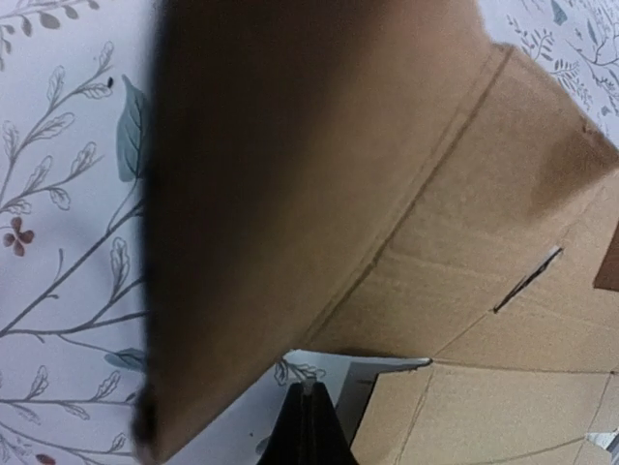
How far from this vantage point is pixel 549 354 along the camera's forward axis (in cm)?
10.9

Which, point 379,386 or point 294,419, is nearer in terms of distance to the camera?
point 294,419

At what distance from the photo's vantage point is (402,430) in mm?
101

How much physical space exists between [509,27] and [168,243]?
0.195 metres

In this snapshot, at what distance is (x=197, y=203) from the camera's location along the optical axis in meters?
0.091

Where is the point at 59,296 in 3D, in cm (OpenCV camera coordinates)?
(-7.5, 2.1, 7.9)

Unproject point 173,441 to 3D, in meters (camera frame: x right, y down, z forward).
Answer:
(-0.043, 0.068, 0.085)

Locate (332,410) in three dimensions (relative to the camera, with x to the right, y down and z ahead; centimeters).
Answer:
(0.6, 4.4, 7.1)

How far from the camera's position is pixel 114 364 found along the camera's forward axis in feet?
0.271

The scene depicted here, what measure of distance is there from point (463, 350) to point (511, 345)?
0.070 ft

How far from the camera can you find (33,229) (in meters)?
0.078

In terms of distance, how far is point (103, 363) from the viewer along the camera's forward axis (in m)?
0.081

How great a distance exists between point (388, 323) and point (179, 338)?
61 mm

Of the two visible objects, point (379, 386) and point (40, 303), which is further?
point (379, 386)

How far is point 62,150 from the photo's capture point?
0.081 m

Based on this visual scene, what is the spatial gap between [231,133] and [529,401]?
6.68 inches

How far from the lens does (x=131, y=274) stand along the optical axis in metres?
0.086

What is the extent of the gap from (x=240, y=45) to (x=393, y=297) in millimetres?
88

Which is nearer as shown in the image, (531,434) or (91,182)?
(91,182)

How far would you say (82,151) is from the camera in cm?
8.3

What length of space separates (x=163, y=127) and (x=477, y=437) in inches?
6.62
